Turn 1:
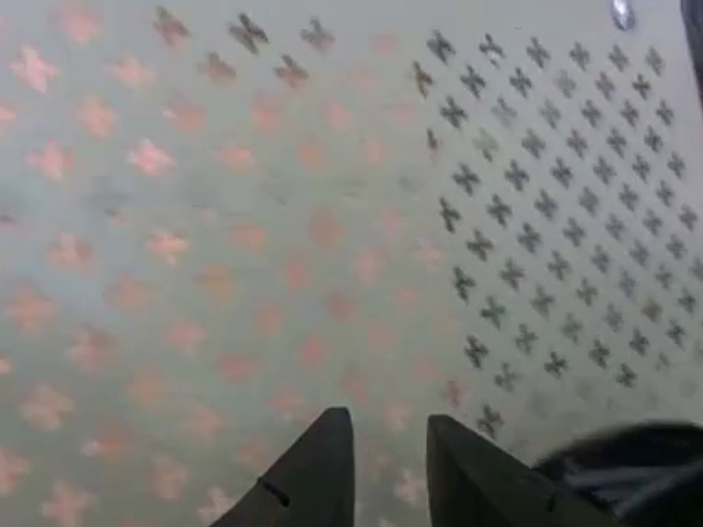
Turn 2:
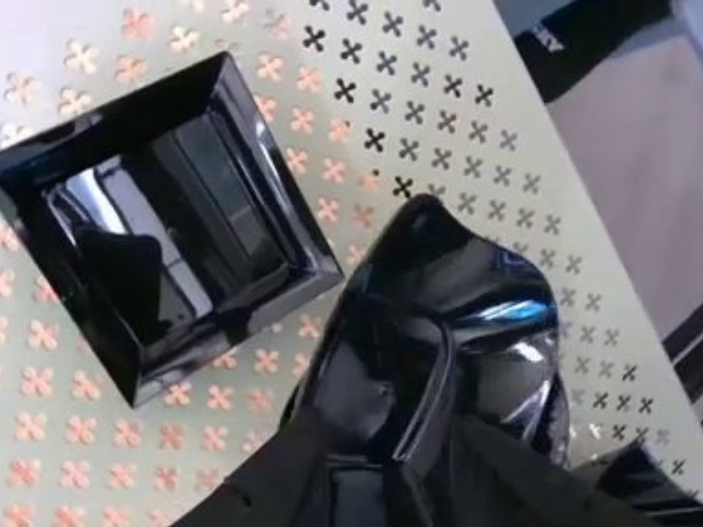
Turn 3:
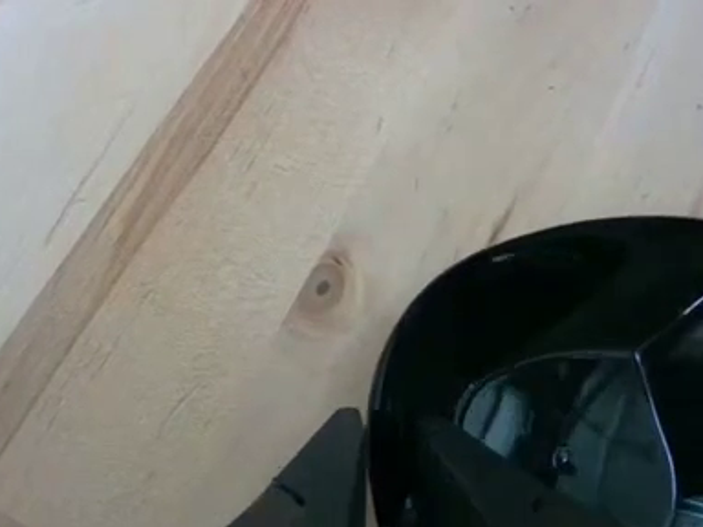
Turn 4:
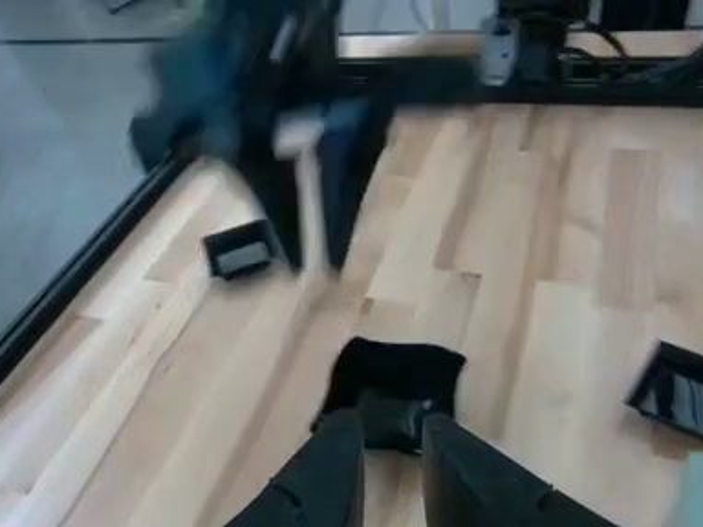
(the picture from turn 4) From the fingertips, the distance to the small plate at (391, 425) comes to 0.292 meters.
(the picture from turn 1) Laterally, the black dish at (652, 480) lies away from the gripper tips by 0.056 meters right.
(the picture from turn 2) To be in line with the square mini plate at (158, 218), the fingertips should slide 0.054 meters left.
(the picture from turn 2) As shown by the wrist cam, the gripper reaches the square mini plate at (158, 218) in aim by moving up.
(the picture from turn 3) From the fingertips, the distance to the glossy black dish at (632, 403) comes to 0.044 meters.
